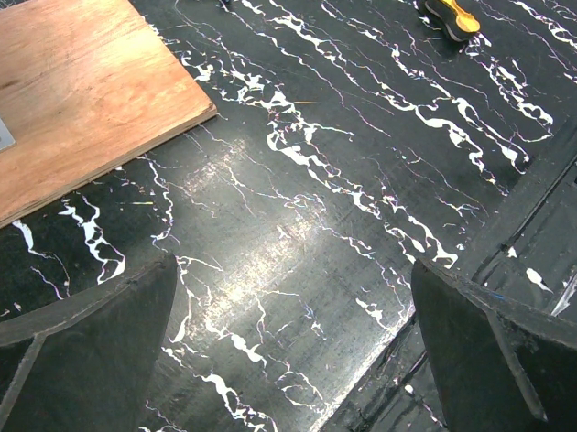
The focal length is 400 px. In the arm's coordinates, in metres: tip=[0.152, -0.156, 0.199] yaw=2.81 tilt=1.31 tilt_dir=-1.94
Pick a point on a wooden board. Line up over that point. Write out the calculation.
Wooden board: at (92, 92)
Where the gripper would land: (259, 334)
Error right in the picture ≈ -0.171 m
Error up in the picture ≈ 0.219 m
Picture right, in the arm's axes = (cos(yaw), sin(yaw)) = (cos(2.81), sin(2.81)) = (-0.946, 0.326)
Picture up, in the arm's axes = (-sin(yaw), cos(yaw)) = (-0.326, -0.946)
Move = error right · picture right + error up · picture up = -0.171 · (-0.946, 0.326) + 0.219 · (-0.326, -0.946) = (0.090, -0.263) m
Target = tip + move = (0.152, -0.156) + (0.090, -0.263) = (0.242, -0.419) m
Distance to move = √(0.090² + (-0.263)²) = 0.278 m
Lined up to begin with (within 0.02 m)? 0.278 ≥ 0.02, so no
